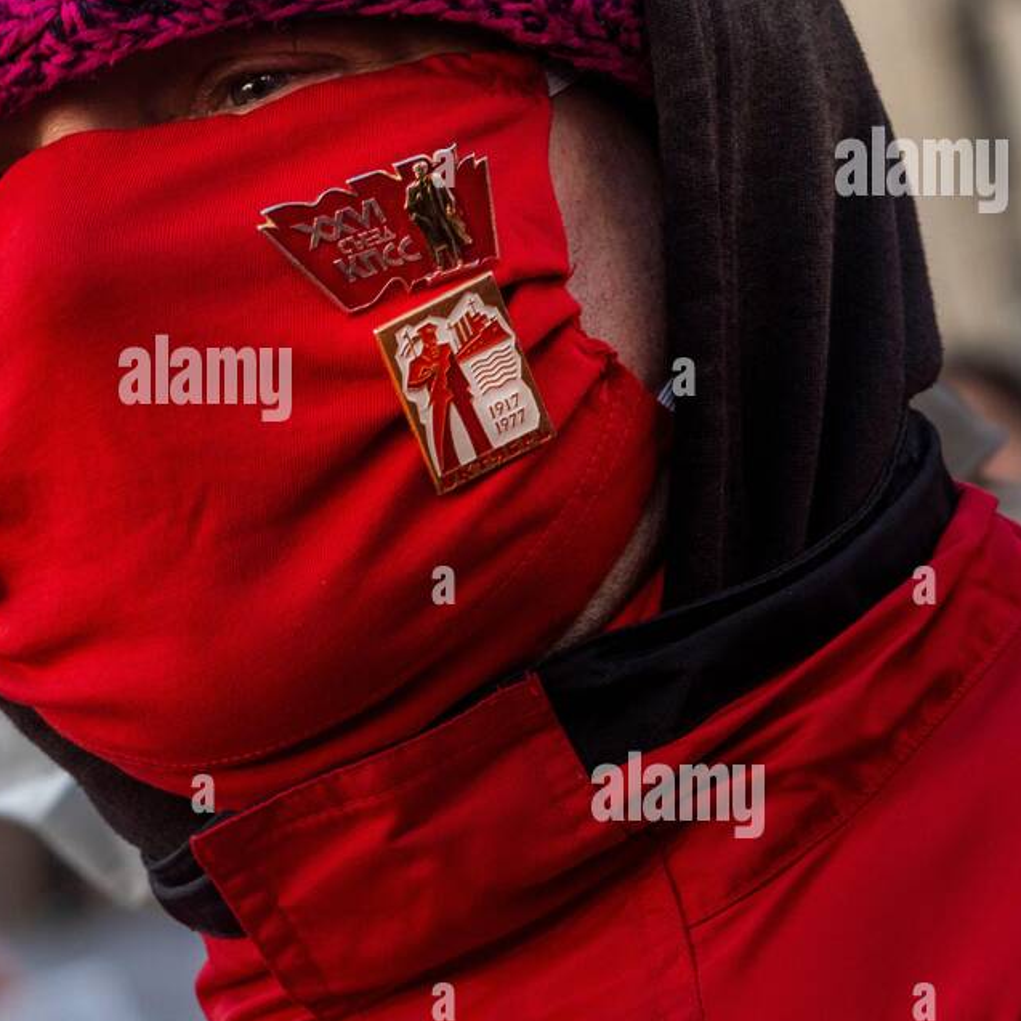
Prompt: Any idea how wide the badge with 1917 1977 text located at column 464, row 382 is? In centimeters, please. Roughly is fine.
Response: about 3 centimetres

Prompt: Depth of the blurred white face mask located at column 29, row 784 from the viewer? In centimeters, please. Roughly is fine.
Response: about 93 centimetres

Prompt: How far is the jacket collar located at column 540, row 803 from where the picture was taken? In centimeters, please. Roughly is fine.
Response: about 73 centimetres

